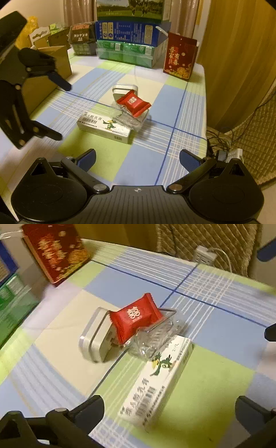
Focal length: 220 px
[request] Please tell me the depth of the white charger block at x=94, y=338 as seen from the camera.
Options: 269 mm | 406 mm
[reply] 269 mm
[request] Please tell me the depth of the red candy packet at x=135, y=320 as seen from the camera.
Options: 264 mm | 158 mm | 56 mm | 94 mm
[reply] 264 mm
[request] Please tell me the depth of the white ointment box at x=158, y=382 as seen from the camera.
Options: 244 mm | 145 mm | 51 mm | 86 mm
[reply] 244 mm
